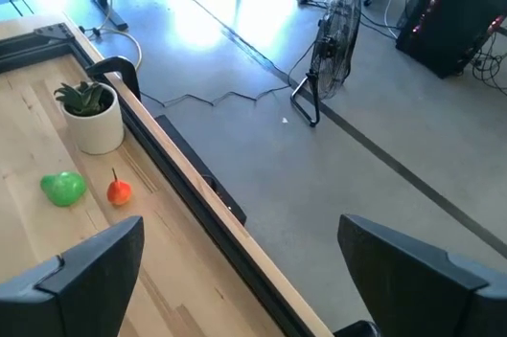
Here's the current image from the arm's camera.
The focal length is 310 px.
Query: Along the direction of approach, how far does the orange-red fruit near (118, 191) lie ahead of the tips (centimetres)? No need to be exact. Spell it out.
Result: Twenty-seven centimetres
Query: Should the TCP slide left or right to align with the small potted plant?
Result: Left
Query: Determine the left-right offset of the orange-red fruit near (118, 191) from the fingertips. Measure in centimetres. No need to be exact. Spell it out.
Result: Left by fourteen centimetres
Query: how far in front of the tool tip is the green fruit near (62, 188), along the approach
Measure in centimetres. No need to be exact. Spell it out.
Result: Twenty-seven centimetres
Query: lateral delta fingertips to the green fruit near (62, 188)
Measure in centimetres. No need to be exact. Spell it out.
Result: Left by twenty-one centimetres
